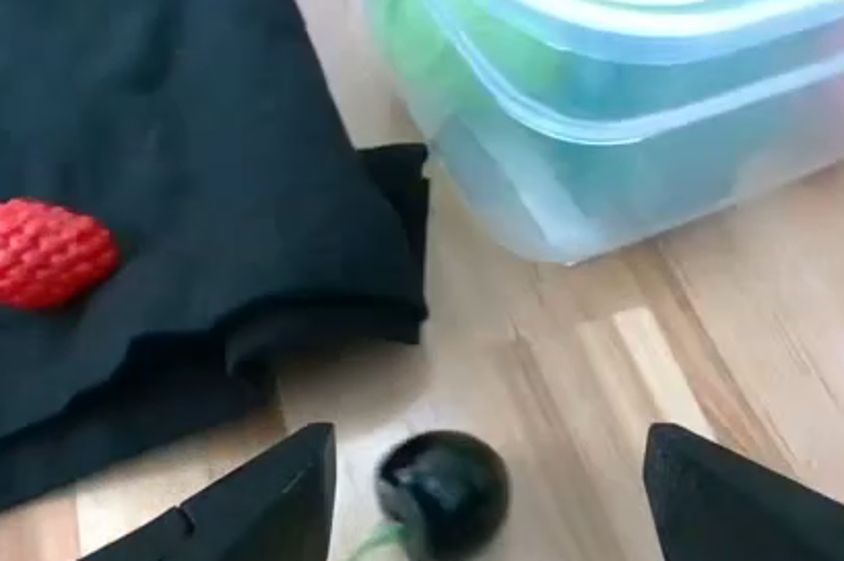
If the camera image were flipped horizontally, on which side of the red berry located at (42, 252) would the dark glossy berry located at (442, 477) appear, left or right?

left

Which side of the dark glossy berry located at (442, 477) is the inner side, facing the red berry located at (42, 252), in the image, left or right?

left

